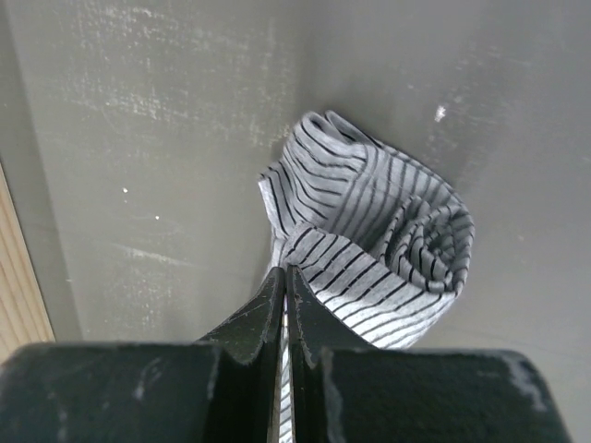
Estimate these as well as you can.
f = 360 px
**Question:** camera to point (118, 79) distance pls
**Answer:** 15 cm.

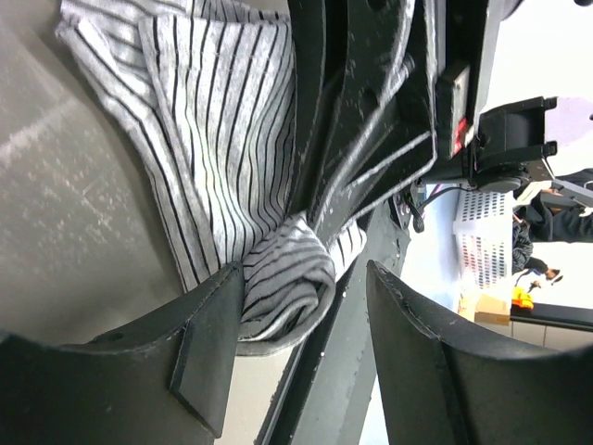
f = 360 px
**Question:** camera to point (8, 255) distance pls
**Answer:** 10 cm.

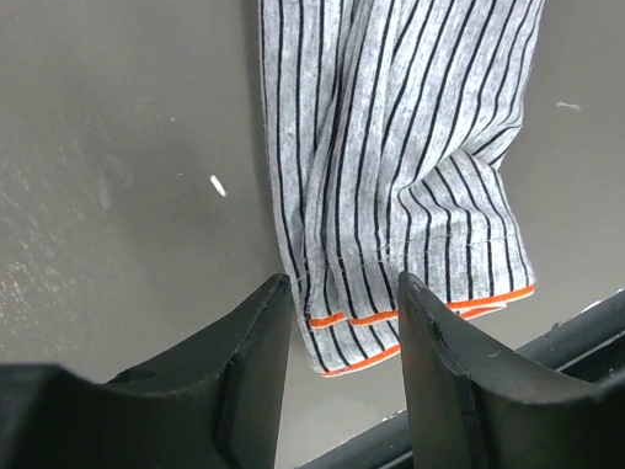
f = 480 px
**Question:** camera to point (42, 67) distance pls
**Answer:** 14 cm.

